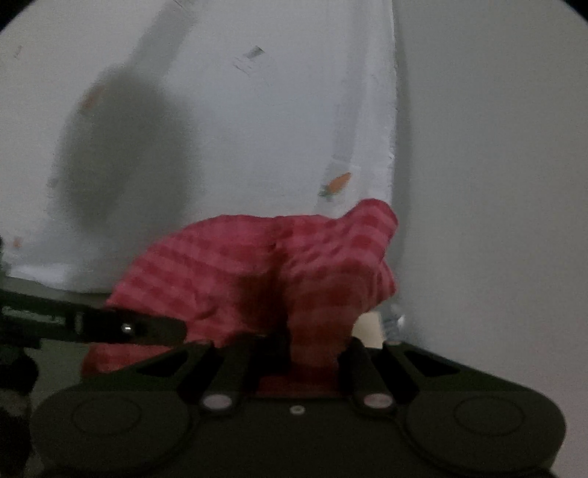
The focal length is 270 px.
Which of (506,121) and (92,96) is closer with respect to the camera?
(506,121)

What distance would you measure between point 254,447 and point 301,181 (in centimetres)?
42.7

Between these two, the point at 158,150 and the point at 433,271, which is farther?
the point at 158,150

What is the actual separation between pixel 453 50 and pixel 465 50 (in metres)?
0.024

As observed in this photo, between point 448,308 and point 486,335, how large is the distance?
7.6cm

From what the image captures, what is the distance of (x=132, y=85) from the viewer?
0.341 metres

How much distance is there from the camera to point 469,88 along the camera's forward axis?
0.213 m

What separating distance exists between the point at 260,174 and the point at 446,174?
282 millimetres

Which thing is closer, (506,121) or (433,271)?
(506,121)

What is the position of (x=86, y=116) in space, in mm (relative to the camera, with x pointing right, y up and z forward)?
(-402, 267, 346)

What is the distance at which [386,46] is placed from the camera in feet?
1.153

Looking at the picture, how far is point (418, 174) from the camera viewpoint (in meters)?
0.353

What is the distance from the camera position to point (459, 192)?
26.5cm

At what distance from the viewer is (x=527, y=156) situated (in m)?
0.160

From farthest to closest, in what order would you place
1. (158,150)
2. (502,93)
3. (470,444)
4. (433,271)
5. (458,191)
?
1. (158,150)
2. (433,271)
3. (458,191)
4. (502,93)
5. (470,444)

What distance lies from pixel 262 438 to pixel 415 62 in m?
0.451

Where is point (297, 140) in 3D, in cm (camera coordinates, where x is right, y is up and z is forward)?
(-0.5, 18.8, 41.1)

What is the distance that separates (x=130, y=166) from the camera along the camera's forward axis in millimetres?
402

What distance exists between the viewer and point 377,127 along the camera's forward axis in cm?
40.2

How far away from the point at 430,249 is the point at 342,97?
0.900 feet

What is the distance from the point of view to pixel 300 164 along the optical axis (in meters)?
0.427

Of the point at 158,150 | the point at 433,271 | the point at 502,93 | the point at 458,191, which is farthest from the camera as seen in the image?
the point at 158,150

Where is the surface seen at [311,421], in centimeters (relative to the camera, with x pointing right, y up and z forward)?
(0.2, -3.4, 5.1)
